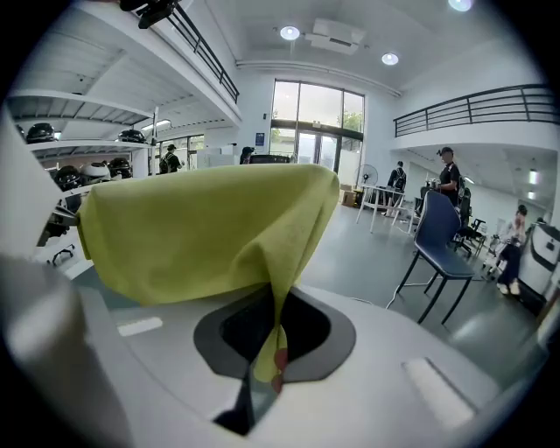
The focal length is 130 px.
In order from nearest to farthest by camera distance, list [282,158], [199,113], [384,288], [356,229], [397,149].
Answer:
[384,288] < [282,158] < [356,229] < [199,113] < [397,149]

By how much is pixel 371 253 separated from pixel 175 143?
6.771m

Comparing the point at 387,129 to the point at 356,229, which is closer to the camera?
the point at 356,229

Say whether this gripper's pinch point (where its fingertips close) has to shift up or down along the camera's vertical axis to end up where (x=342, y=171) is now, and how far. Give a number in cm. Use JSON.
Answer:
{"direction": "up", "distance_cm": 172.1}

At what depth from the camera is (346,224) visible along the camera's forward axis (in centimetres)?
223.8

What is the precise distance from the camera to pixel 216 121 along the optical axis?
358.9cm

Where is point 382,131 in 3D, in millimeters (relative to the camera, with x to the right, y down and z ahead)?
(3682, -3112, 3599)

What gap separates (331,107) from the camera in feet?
12.120

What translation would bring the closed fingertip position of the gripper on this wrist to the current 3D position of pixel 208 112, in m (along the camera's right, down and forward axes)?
(-2.083, -3.063, 2.810)

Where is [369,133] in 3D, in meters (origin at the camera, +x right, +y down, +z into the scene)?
(3.110, -2.958, 3.692)

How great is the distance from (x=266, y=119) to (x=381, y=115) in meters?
4.214

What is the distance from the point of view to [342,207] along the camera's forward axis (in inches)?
140.23

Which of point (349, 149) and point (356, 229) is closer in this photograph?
point (356, 229)

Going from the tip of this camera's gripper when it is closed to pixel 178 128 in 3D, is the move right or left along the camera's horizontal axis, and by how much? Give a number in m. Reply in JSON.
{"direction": "left", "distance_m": 3.780}

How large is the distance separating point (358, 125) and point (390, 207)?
3752mm

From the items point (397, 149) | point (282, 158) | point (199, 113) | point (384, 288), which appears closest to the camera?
point (384, 288)

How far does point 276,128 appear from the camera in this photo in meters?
3.986

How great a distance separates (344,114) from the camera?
12.288ft

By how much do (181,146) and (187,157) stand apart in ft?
1.891

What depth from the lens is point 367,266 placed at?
1100 mm

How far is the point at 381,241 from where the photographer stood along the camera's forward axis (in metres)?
1.627

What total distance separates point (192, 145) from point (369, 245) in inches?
238.15

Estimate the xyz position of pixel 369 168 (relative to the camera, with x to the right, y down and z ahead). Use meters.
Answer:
(2.744, -1.519, 3.540)

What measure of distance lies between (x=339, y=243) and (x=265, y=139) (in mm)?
3934

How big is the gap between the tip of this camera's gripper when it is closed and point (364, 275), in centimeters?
122.3

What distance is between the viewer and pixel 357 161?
14.019 feet
